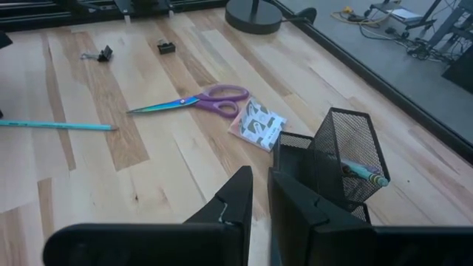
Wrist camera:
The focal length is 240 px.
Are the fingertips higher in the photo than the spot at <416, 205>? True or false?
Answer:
True.
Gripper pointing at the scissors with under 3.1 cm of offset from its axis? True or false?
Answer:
False.
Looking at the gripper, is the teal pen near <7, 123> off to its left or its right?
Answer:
Left.
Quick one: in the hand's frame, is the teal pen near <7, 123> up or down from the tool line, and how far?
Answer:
Down 4.8 cm.
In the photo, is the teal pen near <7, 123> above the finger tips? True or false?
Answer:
True.
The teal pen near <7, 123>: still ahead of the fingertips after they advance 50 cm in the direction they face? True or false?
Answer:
False.
